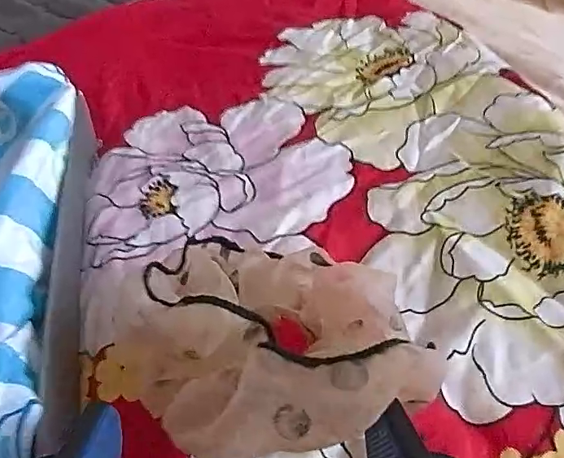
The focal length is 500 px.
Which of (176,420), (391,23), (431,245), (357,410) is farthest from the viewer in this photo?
(391,23)

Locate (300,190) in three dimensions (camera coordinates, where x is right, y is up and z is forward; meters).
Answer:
(0.009, 0.018, 0.237)

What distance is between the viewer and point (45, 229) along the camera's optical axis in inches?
7.67

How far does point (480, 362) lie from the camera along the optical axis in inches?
6.53

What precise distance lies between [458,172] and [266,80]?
133mm

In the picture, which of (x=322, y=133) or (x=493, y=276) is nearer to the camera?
(x=493, y=276)

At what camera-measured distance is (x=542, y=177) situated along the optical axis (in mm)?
211

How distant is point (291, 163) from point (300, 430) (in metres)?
0.16

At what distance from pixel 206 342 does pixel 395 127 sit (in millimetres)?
171

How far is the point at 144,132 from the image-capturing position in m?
0.29

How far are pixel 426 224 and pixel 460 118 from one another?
0.07 meters

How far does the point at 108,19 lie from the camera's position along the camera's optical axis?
0.40 m

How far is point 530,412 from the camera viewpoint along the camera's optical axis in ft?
0.49

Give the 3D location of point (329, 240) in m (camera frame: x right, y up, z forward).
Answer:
(0.020, -0.005, 0.215)

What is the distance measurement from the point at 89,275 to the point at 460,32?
0.889 feet

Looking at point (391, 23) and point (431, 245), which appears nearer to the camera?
point (431, 245)

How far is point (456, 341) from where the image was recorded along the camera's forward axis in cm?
17.3

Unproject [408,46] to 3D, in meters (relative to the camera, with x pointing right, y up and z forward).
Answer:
(0.082, 0.119, 0.302)

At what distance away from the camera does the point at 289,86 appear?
291 millimetres

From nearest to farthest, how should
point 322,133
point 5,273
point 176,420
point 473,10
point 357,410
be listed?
point 357,410 < point 176,420 < point 5,273 < point 322,133 < point 473,10

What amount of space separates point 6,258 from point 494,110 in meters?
0.24

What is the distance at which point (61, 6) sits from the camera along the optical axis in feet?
1.59
